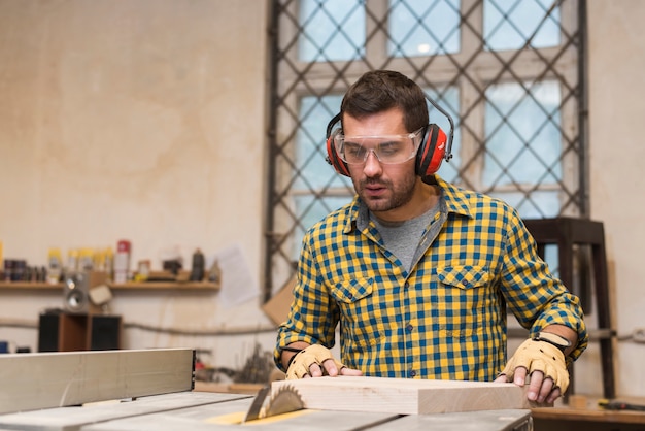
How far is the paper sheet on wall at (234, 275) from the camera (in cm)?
452.7
